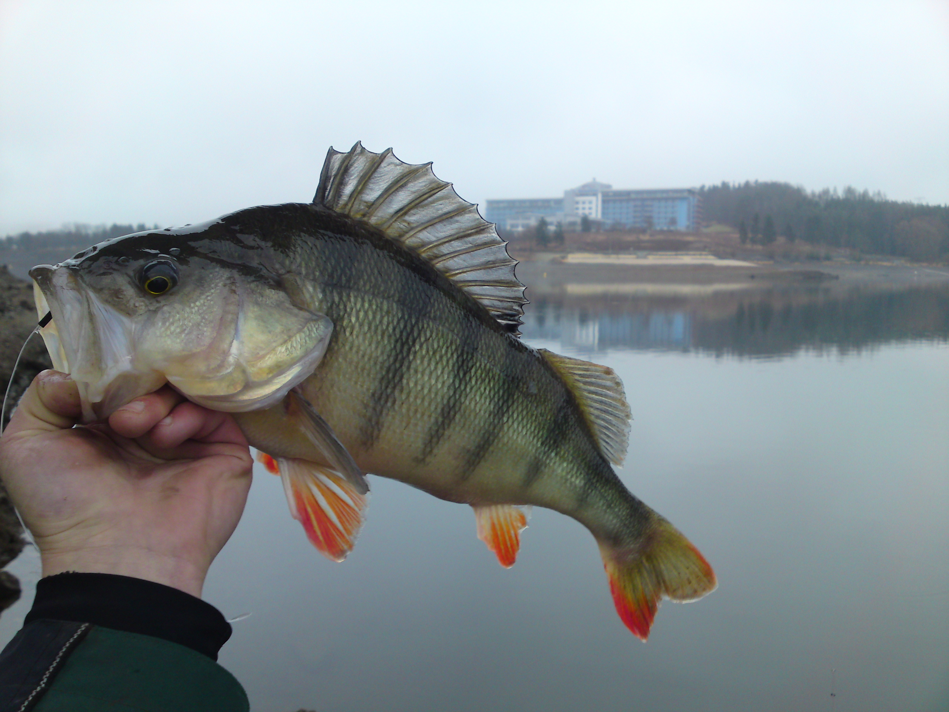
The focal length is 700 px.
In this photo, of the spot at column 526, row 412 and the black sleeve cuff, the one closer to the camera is the black sleeve cuff.
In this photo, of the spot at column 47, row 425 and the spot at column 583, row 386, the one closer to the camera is the spot at column 47, row 425.
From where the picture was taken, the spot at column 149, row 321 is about 346mm away.
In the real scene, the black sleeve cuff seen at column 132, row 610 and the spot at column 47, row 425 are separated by 112mm, point to point.
